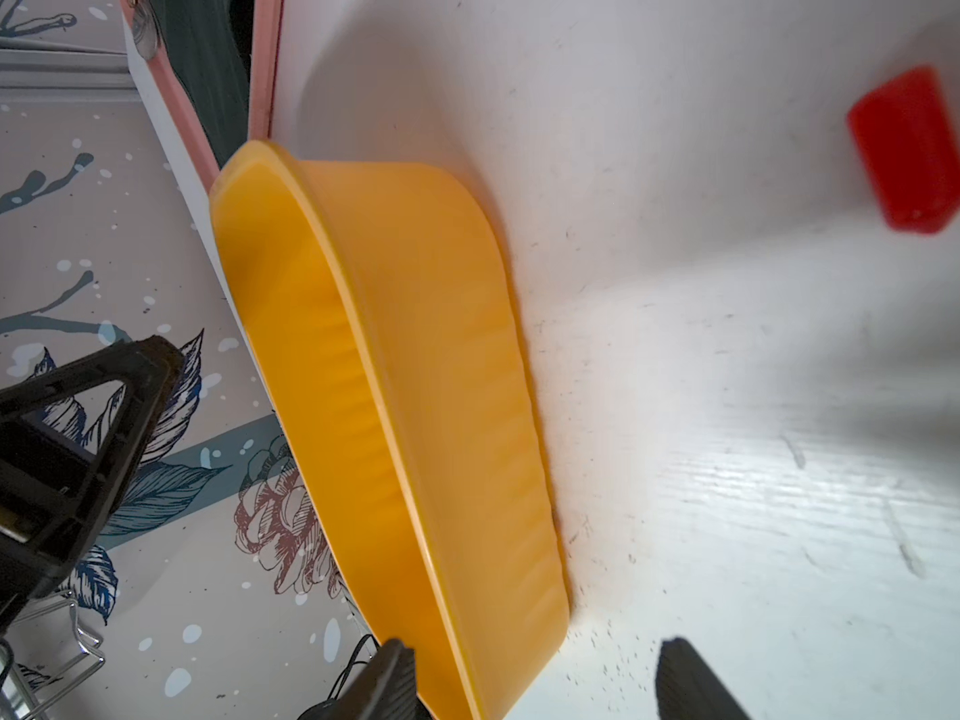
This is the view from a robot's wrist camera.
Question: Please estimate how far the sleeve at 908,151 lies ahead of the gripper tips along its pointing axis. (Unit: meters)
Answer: 0.022 m.

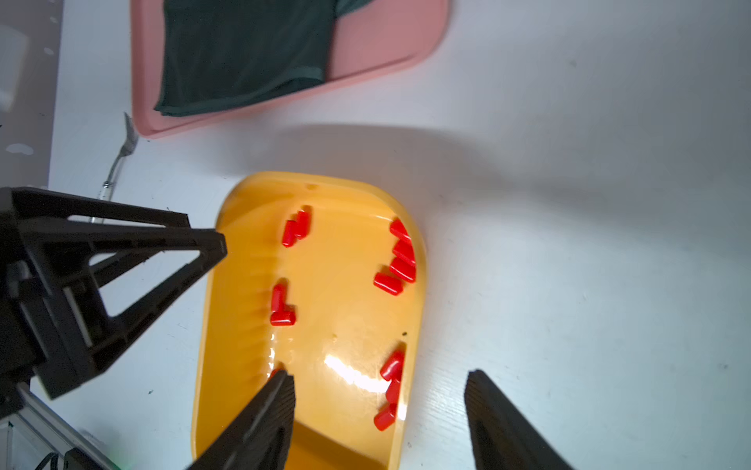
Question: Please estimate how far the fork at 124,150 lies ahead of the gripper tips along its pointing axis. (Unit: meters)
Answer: 0.286 m.

